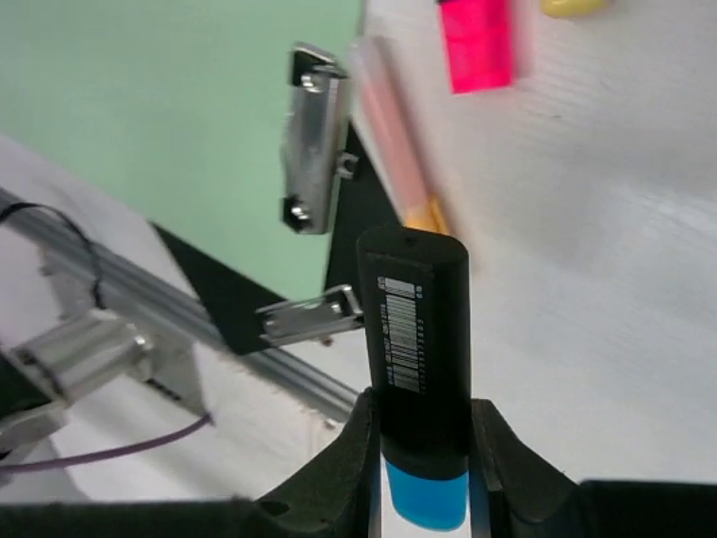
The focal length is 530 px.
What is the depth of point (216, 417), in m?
0.50
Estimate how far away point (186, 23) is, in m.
0.27
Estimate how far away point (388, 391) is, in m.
0.13
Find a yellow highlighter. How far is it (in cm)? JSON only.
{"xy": [418, 208], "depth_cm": 24.2}
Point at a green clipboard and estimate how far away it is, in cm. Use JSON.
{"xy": [157, 100], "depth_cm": 30.4}
